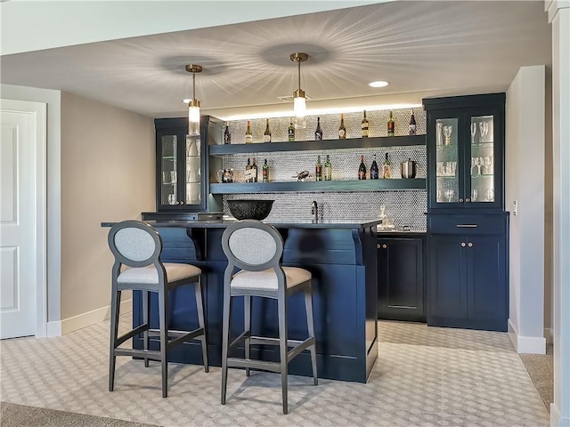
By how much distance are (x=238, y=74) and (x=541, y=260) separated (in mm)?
2906

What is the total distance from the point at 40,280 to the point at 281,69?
2904mm

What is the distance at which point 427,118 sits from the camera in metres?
4.79

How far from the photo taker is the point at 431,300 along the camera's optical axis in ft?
15.3

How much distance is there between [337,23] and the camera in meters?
2.83

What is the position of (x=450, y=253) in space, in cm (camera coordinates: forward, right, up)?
(458, 162, -39)

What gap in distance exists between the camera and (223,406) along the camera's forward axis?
278 centimetres

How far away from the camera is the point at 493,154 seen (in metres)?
4.55

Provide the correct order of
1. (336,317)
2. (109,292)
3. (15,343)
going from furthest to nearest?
1. (109,292)
2. (15,343)
3. (336,317)

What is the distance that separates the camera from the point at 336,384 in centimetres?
310

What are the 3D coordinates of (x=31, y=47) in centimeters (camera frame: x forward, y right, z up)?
(329, -178, 117)

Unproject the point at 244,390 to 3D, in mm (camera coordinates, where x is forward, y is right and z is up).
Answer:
(2998, -259, -1137)

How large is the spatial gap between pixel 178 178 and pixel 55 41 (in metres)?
2.60

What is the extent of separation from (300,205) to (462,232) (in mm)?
1876

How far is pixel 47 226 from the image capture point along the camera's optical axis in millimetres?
4348

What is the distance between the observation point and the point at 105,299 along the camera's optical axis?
4.95m

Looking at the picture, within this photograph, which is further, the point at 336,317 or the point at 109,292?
the point at 109,292

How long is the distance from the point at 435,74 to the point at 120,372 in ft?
11.1

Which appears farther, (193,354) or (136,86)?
(136,86)

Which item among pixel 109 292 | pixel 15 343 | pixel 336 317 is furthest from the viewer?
pixel 109 292

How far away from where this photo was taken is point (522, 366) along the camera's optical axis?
3.46m

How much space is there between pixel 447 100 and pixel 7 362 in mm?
4495

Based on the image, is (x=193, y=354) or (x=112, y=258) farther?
(x=112, y=258)
